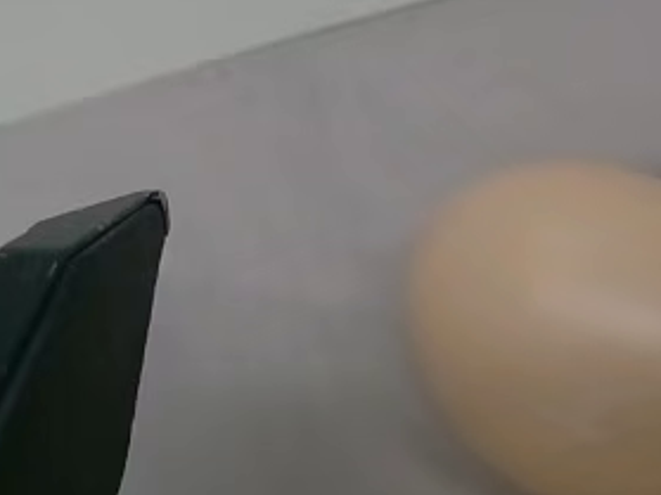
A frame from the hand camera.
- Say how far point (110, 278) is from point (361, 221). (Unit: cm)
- 5.5 cm.
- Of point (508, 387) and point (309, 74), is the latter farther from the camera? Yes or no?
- Yes.
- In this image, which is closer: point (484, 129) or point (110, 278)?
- Point (110, 278).
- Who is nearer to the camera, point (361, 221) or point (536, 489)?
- Point (536, 489).
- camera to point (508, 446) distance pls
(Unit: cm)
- 9.3 cm.
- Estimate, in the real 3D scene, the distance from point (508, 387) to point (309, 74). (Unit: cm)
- 7.6 cm.
